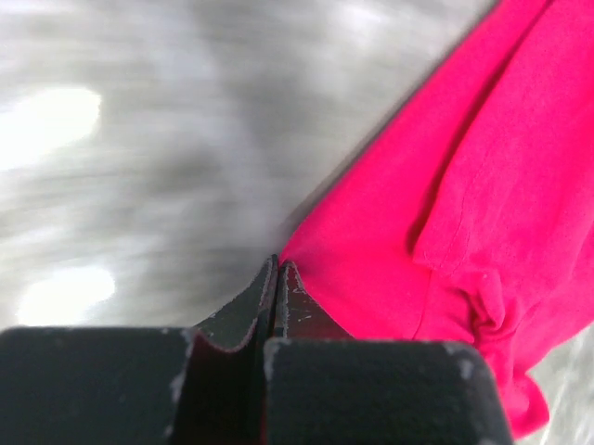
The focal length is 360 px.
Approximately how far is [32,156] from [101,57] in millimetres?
36

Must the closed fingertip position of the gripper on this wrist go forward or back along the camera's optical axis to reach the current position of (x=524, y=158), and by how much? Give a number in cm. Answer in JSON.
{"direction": "forward", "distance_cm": 2.8}

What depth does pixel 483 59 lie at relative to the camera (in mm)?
152

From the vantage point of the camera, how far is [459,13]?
0.14m

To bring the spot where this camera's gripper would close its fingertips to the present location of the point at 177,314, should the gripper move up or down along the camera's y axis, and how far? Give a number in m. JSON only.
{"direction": "down", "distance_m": 0.018}

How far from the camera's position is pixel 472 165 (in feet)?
0.54

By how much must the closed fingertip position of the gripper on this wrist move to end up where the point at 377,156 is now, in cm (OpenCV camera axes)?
(3.9, -4.6, 0.0)

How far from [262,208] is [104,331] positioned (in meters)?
0.11

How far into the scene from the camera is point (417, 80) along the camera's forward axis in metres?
0.15

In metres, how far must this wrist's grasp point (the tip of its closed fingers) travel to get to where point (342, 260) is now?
0.03

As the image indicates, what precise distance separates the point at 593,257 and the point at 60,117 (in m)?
0.29

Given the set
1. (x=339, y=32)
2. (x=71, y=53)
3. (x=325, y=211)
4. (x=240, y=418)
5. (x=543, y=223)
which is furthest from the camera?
(x=543, y=223)

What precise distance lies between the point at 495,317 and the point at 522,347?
0.06 m

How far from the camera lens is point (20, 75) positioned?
0.331 ft

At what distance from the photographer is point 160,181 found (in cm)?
12.4

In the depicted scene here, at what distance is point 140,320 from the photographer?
13.9cm

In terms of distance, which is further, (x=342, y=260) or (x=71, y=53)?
(x=342, y=260)

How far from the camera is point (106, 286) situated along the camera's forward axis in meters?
0.13

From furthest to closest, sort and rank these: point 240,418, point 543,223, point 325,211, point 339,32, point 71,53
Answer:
point 543,223, point 325,211, point 339,32, point 71,53, point 240,418

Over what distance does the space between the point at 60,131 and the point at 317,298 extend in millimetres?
114

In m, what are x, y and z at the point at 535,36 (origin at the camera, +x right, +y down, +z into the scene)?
(0.104, -0.081, 0.155)

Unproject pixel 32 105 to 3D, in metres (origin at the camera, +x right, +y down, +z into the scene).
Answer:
(-0.076, -0.035, 0.104)

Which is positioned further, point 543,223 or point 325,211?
point 543,223

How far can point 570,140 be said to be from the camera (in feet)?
0.60

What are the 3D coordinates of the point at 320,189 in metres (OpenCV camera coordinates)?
(0.010, -0.014, 0.148)

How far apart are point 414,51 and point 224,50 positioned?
0.07m

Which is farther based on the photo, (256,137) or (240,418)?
(256,137)
